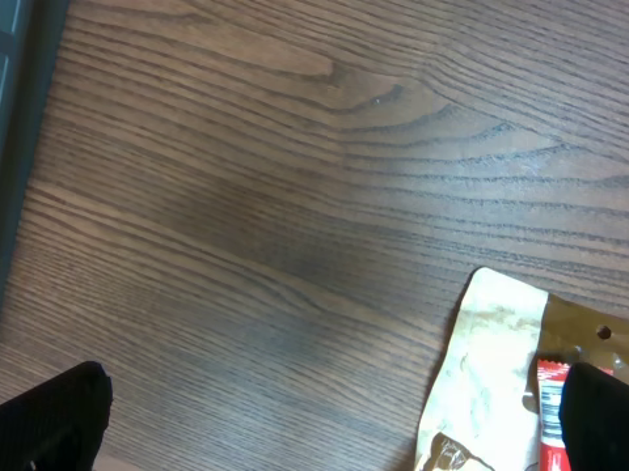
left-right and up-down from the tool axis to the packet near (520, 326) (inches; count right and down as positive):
(4.3, 3.1)
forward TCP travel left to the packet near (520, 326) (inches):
4.9
